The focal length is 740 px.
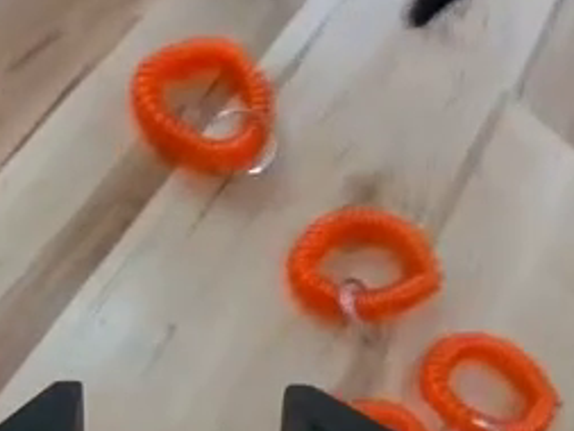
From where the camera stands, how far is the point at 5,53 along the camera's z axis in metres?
0.245

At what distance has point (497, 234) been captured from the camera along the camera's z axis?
318 millimetres

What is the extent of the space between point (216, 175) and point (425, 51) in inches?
4.76

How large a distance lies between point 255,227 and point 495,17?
16.9 cm

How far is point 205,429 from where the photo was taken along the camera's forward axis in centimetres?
22.9

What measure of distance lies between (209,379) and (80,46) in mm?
126

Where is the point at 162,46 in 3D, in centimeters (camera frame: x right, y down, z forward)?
(-4.7, -6.2, 27.6)

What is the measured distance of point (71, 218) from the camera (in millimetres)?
234

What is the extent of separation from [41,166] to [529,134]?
213 mm

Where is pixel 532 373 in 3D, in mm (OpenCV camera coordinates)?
(88, 59, 289)

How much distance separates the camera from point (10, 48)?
247mm

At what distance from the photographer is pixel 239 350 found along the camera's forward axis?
0.245m

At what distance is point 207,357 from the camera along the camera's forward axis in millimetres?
239

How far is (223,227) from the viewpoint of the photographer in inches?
10.23

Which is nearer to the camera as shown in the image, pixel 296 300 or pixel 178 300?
pixel 178 300

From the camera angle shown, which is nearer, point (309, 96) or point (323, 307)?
point (323, 307)

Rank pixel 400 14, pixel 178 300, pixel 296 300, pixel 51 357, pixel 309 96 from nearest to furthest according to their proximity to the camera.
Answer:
1. pixel 51 357
2. pixel 178 300
3. pixel 296 300
4. pixel 309 96
5. pixel 400 14

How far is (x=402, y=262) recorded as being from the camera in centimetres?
28.7

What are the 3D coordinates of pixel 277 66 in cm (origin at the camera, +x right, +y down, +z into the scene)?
(-0.5, -5.7, 29.8)

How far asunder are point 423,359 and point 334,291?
0.144 ft

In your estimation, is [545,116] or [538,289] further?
[545,116]

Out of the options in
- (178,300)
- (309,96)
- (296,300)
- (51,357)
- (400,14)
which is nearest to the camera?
(51,357)

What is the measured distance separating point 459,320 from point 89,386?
0.145 m
